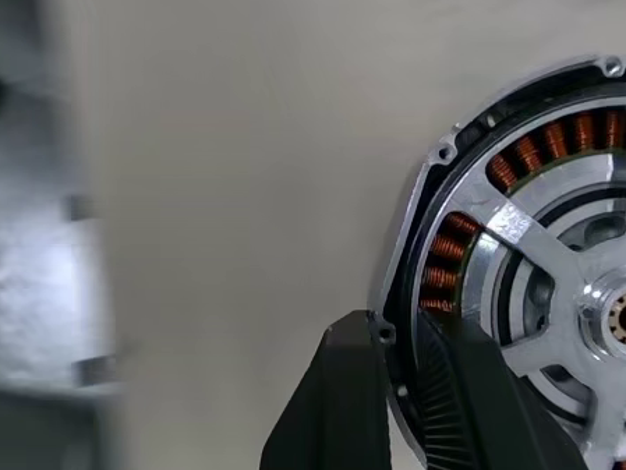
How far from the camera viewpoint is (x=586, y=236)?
9.8 cm

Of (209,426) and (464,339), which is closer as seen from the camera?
(464,339)

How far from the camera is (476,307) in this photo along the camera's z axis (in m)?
0.100

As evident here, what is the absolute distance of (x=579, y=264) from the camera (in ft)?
0.309

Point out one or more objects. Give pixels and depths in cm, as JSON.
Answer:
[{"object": "motor housing", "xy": [527, 154], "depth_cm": 9.9}, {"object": "spoked rotor", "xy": [527, 232], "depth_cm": 9.6}]

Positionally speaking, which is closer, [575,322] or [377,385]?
[377,385]

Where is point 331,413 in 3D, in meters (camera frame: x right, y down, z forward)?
(0.002, 0.022, 0.065)

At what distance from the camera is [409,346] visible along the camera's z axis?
0.329 ft

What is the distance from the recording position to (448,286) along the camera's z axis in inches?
3.98

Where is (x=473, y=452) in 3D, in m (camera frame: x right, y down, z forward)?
(0.018, 0.025, 0.060)

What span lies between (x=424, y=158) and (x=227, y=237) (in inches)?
1.88

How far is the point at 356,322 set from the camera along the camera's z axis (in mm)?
85

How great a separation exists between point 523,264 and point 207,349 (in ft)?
0.224

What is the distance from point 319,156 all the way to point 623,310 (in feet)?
0.230

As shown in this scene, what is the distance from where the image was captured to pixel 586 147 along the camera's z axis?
9.8 cm

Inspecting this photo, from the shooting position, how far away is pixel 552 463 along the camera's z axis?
59 millimetres

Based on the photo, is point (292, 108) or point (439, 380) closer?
point (439, 380)
